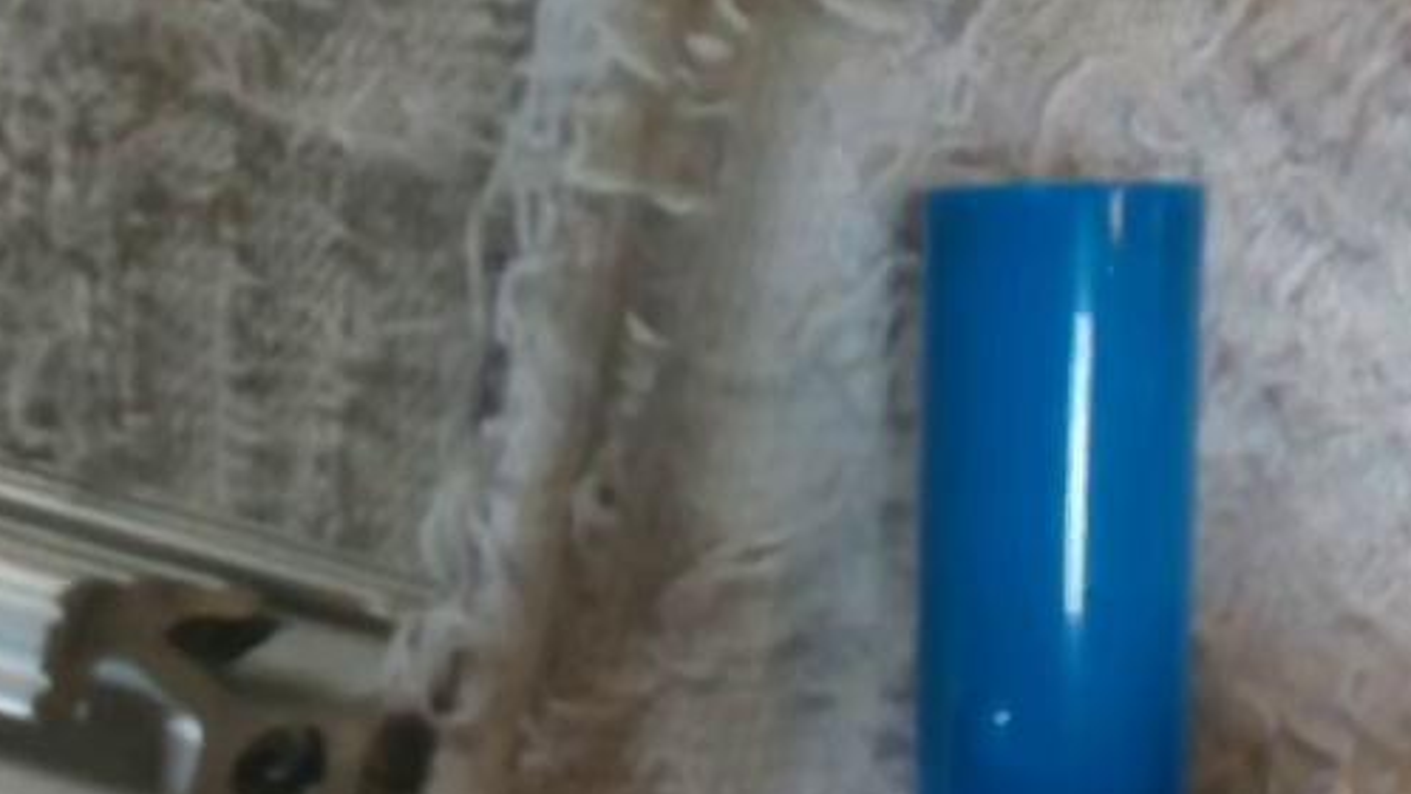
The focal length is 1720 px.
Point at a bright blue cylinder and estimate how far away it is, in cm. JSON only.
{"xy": [1061, 287], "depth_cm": 10.6}
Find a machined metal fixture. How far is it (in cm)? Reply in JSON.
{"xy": [72, 693], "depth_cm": 10.3}
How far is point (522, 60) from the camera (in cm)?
11.9
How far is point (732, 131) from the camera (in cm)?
11.9
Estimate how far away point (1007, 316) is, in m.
0.107
